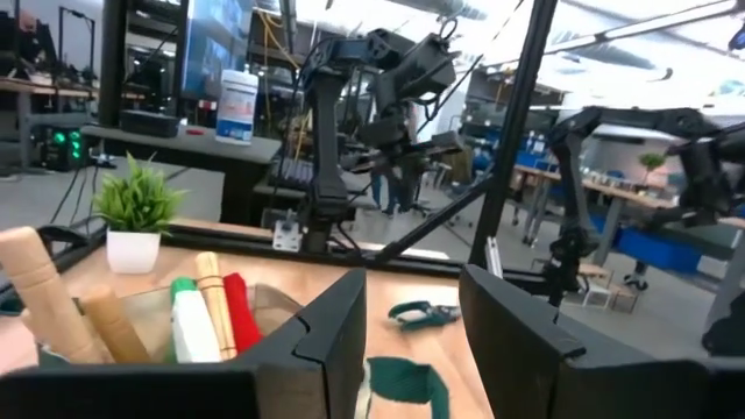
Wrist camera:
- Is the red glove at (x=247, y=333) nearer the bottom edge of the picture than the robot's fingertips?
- Yes.
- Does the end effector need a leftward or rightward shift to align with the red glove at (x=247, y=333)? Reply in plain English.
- I'm going with left.
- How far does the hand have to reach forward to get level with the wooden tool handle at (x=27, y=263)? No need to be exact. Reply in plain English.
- 6 cm from the fingertips.
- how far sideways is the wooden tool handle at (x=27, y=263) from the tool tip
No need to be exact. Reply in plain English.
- Just about 18 cm to the left.
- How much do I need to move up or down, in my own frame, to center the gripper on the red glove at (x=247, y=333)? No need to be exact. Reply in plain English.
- 11 cm down in the tool frame.
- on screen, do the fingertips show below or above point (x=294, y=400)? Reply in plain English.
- In the picture, the fingertips are above point (x=294, y=400).
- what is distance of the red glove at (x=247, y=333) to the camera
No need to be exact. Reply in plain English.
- The depth is 26 cm.
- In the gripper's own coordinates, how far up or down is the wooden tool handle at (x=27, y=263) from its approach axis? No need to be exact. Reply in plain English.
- It's 3 cm down.
